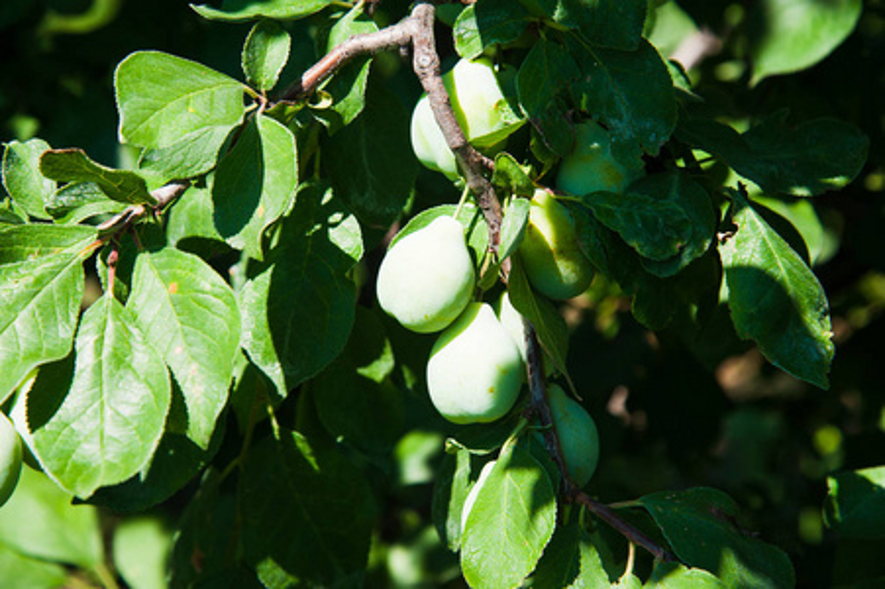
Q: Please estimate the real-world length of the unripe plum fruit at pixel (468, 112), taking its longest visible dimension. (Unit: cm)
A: around 3.7 centimeters
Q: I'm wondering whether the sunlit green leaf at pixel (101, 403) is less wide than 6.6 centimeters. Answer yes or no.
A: yes
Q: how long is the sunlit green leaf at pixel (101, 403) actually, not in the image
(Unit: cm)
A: around 5.2 centimeters
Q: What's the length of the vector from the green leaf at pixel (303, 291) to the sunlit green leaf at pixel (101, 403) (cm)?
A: around 8.3 centimeters
